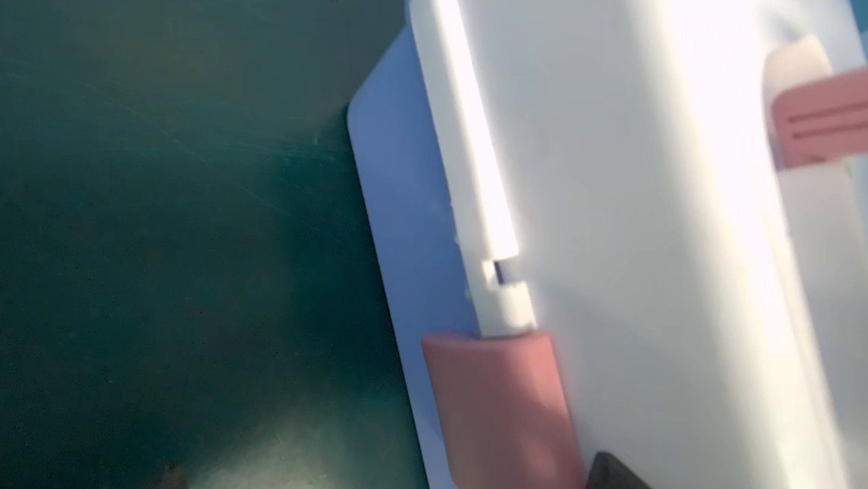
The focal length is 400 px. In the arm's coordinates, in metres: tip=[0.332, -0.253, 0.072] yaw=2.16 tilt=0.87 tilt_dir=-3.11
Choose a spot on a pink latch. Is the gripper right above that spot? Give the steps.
Pink latch: at (833, 121)
Spot straight below the gripper: (296, 419)
Offset right in the picture ≈ 0.077 m
Offset up in the picture ≈ 0.071 m
Picture right, in the arm's axes = (cos(yaw), sin(yaw)) = (cos(2.16), sin(2.16)) = (-0.556, 0.831)
Picture up, in the arm's axes = (-sin(yaw), cos(yaw)) = (-0.831, -0.556)
Move = offset right × picture right + offset up × picture up = 0.077 × (-0.556, 0.831) + 0.071 × (-0.831, -0.556) = (-0.102, 0.025) m
New position = tip + move = (0.332, -0.253) + (-0.102, 0.025) = (0.230, -0.228) m
Length of the move = √((-0.102)² + 0.025²) = 0.105 m
Lined up (within 0.02 m)? 0.105 ≥ 0.02, so no
